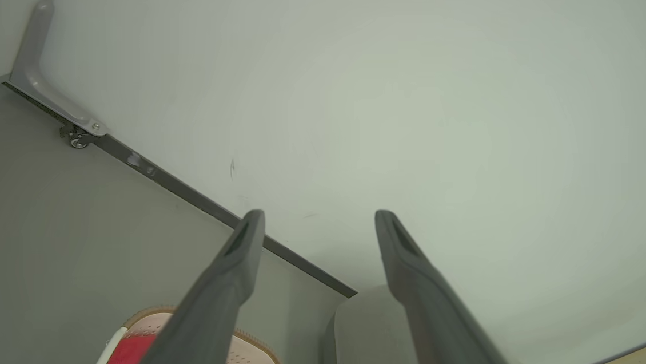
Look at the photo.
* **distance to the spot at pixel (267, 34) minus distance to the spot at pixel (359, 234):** -29.7 centimeters
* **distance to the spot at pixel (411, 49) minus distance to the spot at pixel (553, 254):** -36.1 centimeters
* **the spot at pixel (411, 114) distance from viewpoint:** 73.4 centimeters
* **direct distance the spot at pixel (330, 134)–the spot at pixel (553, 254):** 99.8 centimeters
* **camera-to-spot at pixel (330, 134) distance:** 75.1 centimeters
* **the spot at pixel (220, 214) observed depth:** 85.2 centimeters
